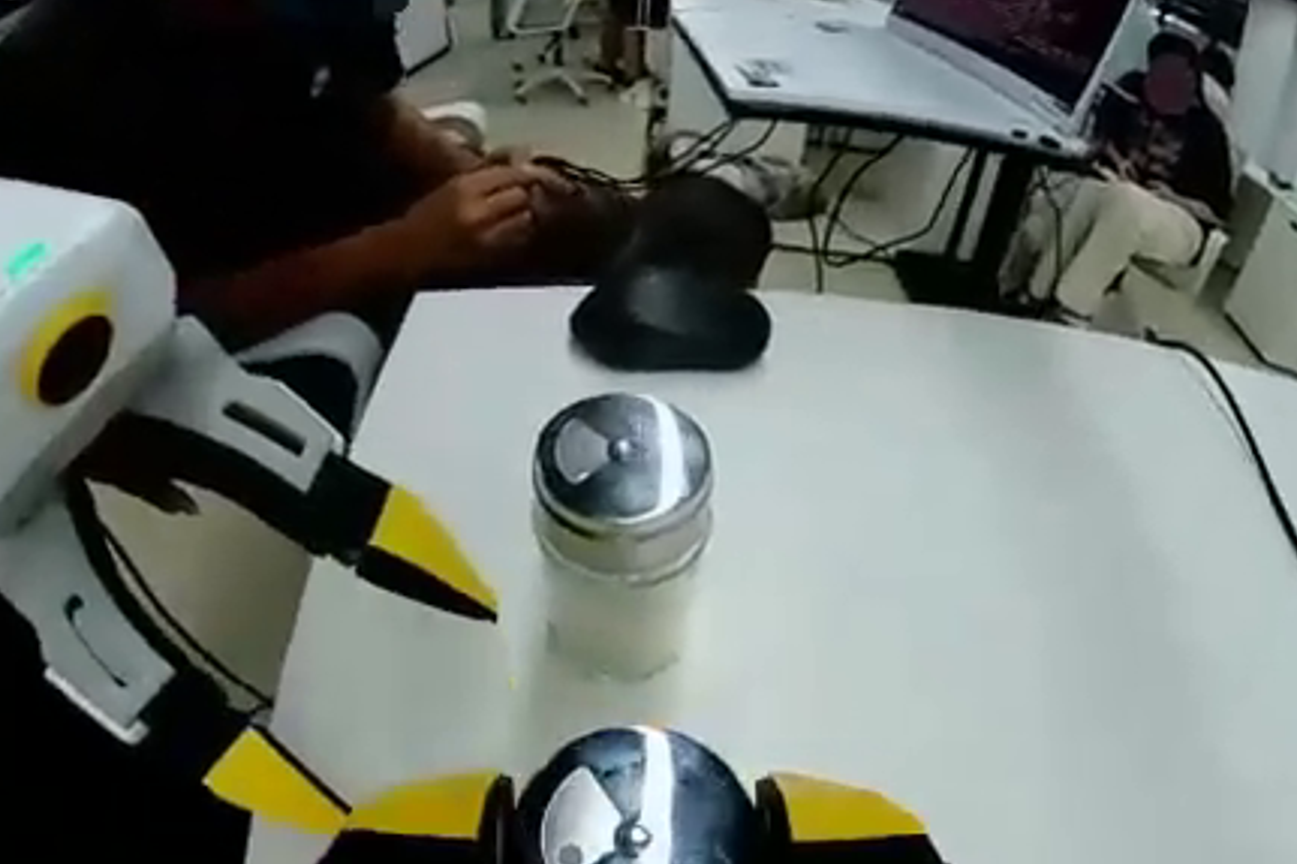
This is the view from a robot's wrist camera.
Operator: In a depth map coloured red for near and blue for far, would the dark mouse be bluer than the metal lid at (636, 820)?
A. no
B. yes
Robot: B
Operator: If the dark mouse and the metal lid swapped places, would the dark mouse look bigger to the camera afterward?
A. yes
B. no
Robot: A
